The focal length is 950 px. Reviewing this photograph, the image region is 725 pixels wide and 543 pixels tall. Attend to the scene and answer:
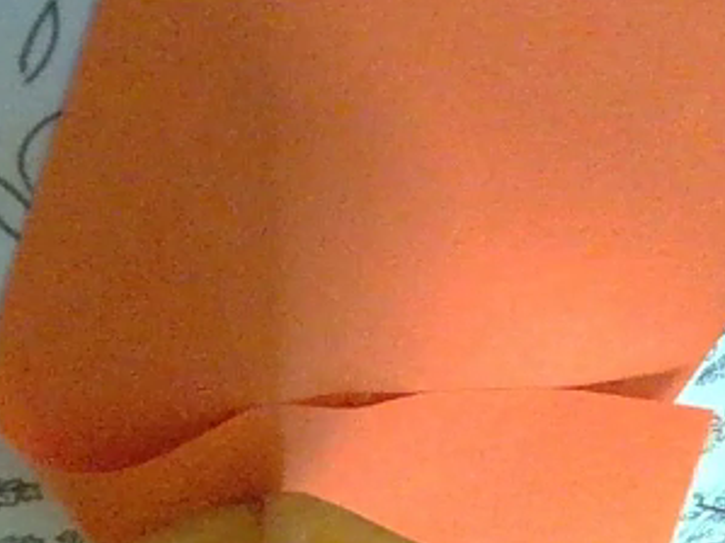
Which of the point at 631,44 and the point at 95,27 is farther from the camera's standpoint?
the point at 631,44

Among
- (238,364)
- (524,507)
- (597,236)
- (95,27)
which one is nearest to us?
(95,27)

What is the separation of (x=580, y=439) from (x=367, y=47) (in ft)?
0.233

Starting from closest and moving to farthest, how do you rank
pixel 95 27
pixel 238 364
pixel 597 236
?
1. pixel 95 27
2. pixel 238 364
3. pixel 597 236

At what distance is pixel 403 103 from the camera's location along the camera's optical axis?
2.91 inches

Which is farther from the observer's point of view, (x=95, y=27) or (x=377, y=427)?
(x=377, y=427)

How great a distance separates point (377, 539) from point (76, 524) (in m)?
0.025

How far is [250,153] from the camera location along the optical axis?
67 mm

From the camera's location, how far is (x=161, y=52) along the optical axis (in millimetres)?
58

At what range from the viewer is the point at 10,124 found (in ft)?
0.180

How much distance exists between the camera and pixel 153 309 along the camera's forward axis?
70 mm

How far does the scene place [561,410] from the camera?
0.116m

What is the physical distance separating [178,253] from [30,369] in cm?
1.3

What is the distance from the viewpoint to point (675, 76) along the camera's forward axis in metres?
0.094

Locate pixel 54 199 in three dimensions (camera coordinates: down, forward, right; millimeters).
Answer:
(-5, 59, -20)

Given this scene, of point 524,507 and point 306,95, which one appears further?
point 524,507

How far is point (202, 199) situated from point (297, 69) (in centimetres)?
1.1

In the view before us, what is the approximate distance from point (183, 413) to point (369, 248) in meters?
0.021

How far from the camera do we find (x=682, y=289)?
0.121 metres

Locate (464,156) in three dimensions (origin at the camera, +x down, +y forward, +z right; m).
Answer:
(-0.010, 0.082, 0.009)

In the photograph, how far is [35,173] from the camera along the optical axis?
0.058 metres

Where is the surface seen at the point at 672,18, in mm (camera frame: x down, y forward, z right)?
(-23, 89, 28)
